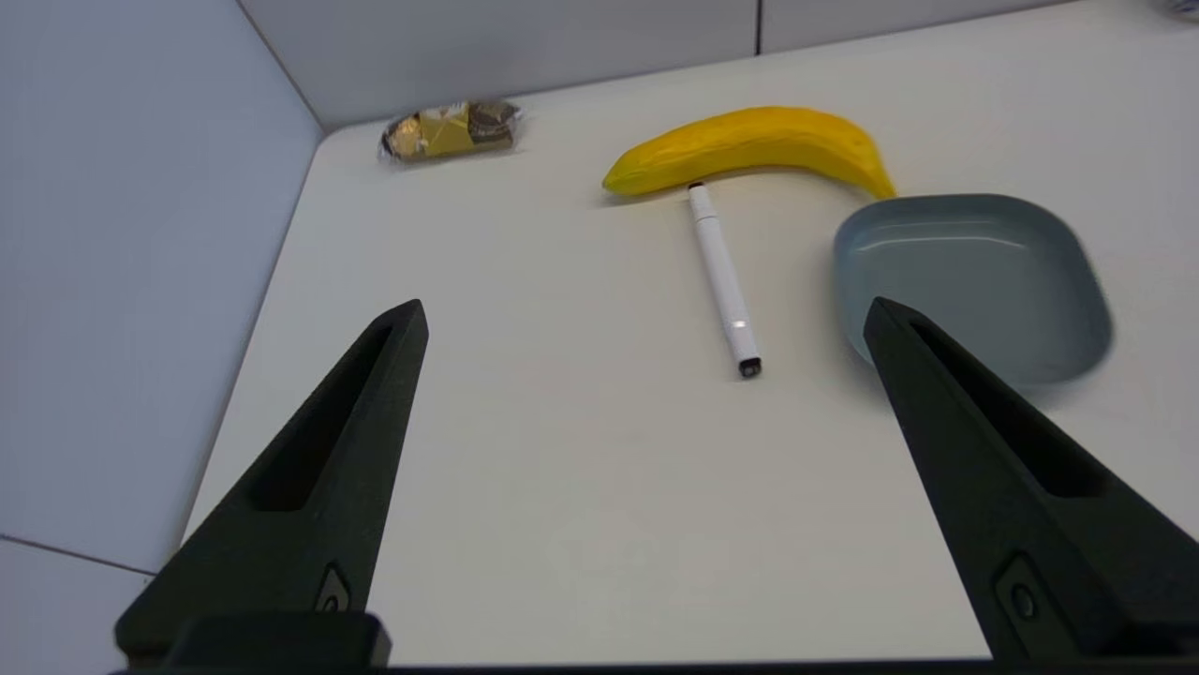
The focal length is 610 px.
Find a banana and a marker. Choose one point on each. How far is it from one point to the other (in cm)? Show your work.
Banana: at (755, 137), depth ≈ 42.3 cm
Marker: at (722, 275), depth ≈ 39.2 cm
Offset across the image ≈ 10.5 cm
Depth offset = 42.3 - 39.2 = 3.1 cm
Straight-line distance = √(offset across the image² + depth offset²) = √(10.5² + 3.1²) = 10.9 cm
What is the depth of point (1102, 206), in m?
0.38
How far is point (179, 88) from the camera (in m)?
0.41
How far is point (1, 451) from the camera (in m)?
0.29
